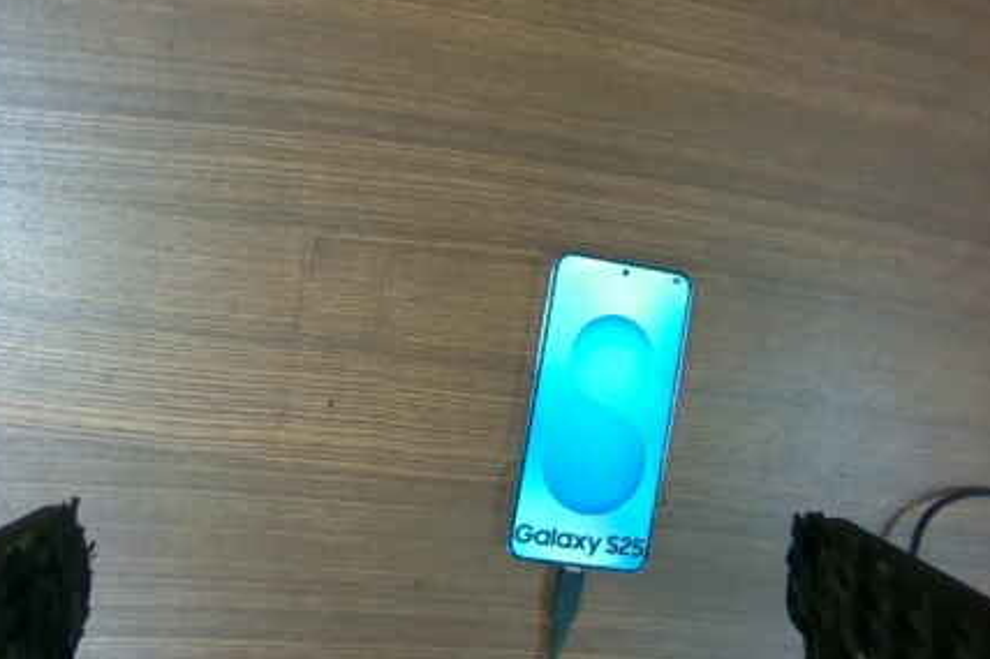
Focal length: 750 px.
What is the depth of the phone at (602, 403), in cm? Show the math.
True size ≈ 14.5 cm
Edges: (574, 566), (627, 263)
Size in pixels = sqrt((627 - 574)^2 + (566 - 263)^2) = 308 px
Depth = focal length * true size / size in pixels = 750 * 14.5 / 308 = 35.3 cm
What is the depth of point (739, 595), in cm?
37.5
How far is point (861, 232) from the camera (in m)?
0.388
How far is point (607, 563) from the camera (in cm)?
35.5
